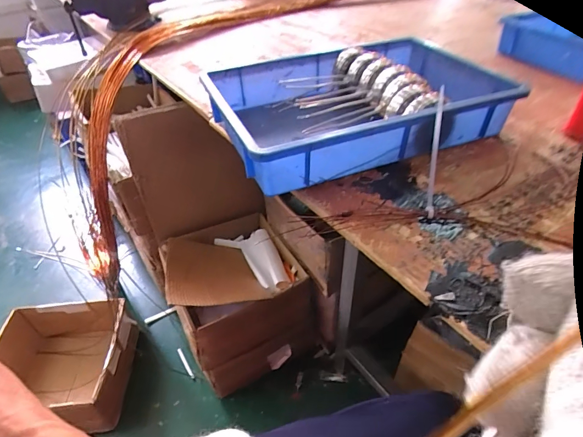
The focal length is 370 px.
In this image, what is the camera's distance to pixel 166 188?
979 millimetres

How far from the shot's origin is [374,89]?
59.0 centimetres

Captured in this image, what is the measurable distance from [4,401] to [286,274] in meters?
0.773

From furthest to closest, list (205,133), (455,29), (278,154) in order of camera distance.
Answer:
1. (455,29)
2. (205,133)
3. (278,154)

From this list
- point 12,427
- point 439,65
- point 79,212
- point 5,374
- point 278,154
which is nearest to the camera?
point 12,427

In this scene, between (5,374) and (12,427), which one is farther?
(5,374)

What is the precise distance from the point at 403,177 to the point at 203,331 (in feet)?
1.922

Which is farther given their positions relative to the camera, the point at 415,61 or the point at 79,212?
the point at 79,212

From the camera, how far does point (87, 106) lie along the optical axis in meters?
1.283

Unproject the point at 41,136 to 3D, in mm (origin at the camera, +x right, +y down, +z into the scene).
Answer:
(-1464, -477, 2176)

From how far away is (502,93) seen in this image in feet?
1.670

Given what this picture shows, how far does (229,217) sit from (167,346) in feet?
1.632

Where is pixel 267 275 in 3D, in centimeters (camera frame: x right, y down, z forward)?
(-6.4, 15.5, 100.3)

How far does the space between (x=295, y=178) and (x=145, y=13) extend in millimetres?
976

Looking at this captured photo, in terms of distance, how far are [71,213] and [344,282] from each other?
1.338 meters

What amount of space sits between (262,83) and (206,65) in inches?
12.53

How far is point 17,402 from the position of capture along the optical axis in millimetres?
255

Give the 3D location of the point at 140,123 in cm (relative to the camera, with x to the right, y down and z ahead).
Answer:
(-34.0, -21.4, 84.0)

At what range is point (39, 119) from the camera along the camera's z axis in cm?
233.0

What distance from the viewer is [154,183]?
3.181 ft

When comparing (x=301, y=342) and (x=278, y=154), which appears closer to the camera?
(x=278, y=154)

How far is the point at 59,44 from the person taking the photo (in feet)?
6.295

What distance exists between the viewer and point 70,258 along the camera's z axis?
1.490 m
